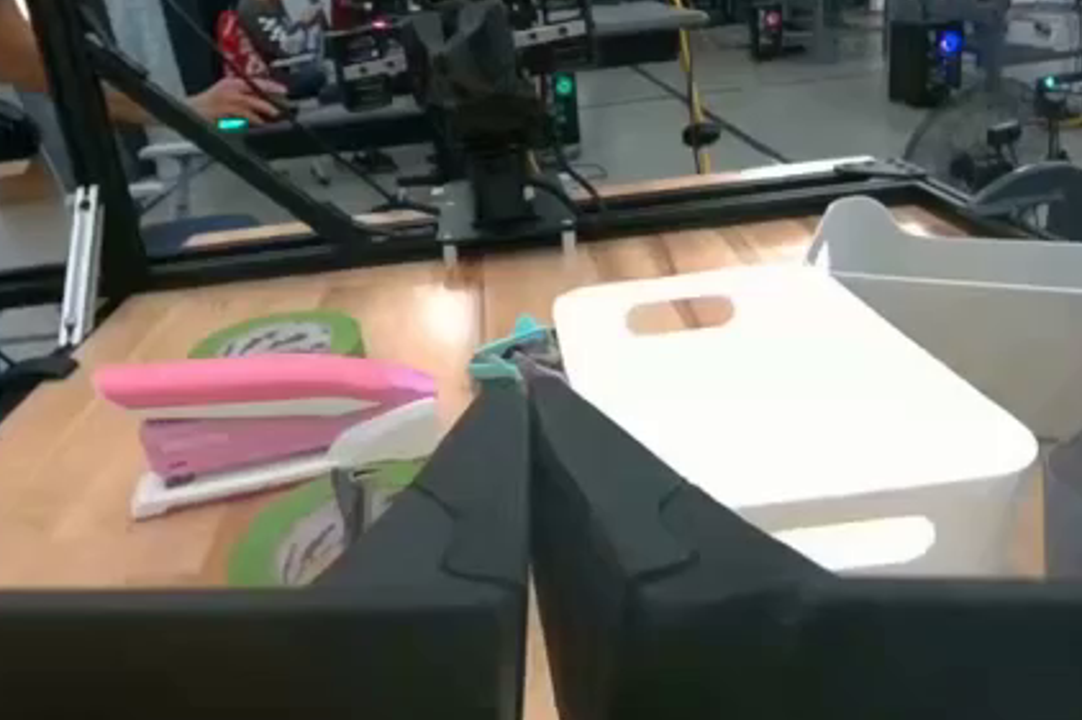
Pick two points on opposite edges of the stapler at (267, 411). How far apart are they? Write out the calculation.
Actual span ≈ 14.6 cm
Endpoints: (143, 439), (423, 376)
Span in pixels = √((423 − 143)² + (439 − 376)²) = 287 px
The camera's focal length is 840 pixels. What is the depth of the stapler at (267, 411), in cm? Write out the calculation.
Depth = focal length × actual span ÷ span in pixels = 840 × 14.6 ÷ 287 = 42.7 cm
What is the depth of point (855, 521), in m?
0.26
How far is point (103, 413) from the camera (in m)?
0.55
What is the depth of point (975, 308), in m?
0.38
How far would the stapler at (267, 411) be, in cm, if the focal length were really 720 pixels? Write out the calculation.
Depth = focal length × actual span ÷ span in pixels = 720 × 14.6 ÷ 287 = 36.6 cm
